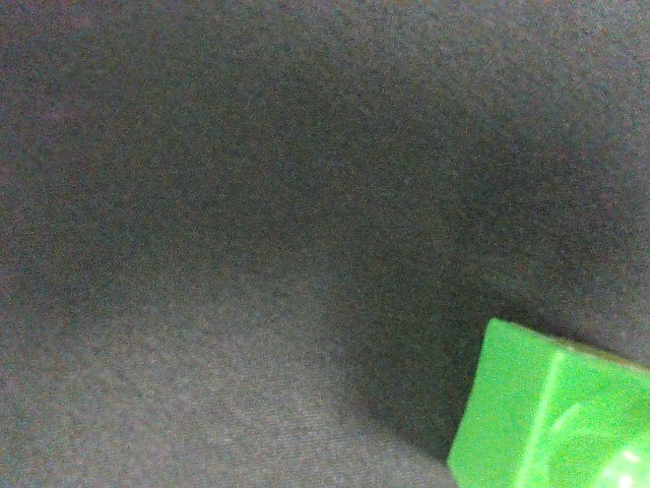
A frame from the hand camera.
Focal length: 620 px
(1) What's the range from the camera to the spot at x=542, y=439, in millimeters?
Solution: I'd estimate 88 millimeters.
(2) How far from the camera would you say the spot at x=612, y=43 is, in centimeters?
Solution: That's 12.5 centimeters.
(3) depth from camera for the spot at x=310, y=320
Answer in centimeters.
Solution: It's 12.6 centimeters away.
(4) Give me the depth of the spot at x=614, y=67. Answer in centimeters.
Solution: Estimated at 12.4 centimeters.
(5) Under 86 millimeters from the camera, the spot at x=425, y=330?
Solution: No.
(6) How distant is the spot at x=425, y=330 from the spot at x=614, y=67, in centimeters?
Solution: Approximately 6.5 centimeters.
